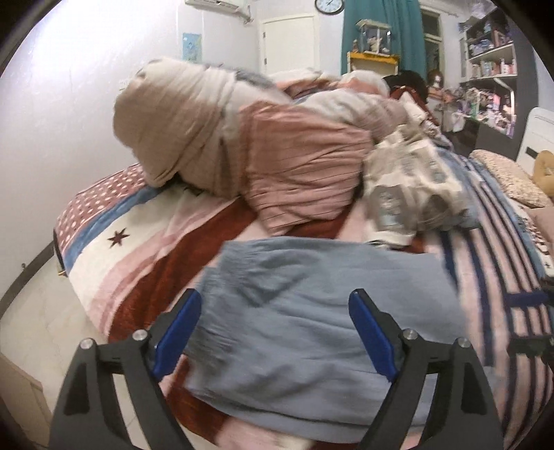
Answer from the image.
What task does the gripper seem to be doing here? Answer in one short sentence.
It seems to be handling or folding a piece of clothing on a bed.
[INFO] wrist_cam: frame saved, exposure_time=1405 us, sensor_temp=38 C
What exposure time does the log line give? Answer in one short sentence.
The exposure time is 1405 us.
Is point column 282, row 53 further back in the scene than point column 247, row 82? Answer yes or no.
Yes.
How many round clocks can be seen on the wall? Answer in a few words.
Just one clock.
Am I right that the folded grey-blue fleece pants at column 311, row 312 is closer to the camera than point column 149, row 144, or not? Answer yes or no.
Yes.
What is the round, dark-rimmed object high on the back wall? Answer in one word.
Clock
